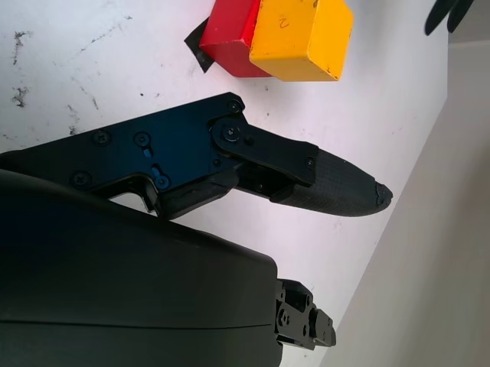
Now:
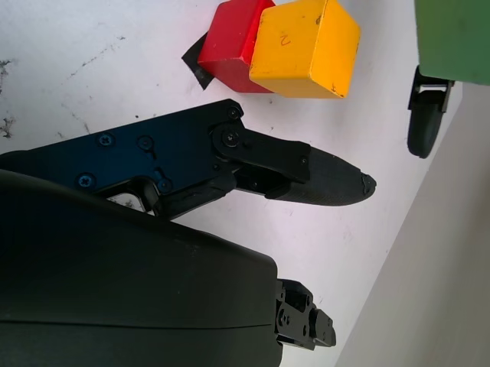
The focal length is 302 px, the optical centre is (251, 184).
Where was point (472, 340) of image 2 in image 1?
[456, 329]
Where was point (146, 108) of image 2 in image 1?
[150, 87]
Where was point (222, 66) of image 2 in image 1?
[223, 49]
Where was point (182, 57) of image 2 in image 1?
[185, 40]
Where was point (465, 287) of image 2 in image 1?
[450, 279]
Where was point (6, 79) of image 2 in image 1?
[21, 50]
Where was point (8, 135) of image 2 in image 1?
[21, 105]
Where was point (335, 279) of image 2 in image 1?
[326, 267]
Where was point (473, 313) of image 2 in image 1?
[457, 303]
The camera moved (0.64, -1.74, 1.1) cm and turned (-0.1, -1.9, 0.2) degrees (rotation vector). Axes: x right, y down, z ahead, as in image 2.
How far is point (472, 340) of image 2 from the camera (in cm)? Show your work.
Match in image 1: (456, 329)
Lens distortion: small
Corrected for the turn = (456, 329) rotated by (0.1, 1.9, -0.2) degrees = (471, 331)
Disparity in y = 331 − 340 = -9 px, too small to triangulate
Depth ≈ 75.5 cm
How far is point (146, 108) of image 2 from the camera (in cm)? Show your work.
Match in image 1: (150, 87)
Lens distortion: small
Corrected for the turn = (150, 87) rotated by (0.1, 1.9, -0.2) degrees = (161, 88)
Disparity in y = 88 − 108 = -20 px
Pixels from centre = 88 − 184 = -96 px
Depth = (focal length × move down − pixels from centre × move ahead) / disparity = (302 × (-1.74) − (-96) × 1.1) / (-20) = (-525.48 − (-105.6)) / (-20) = -419.88 / (-20) = 21.0 cm
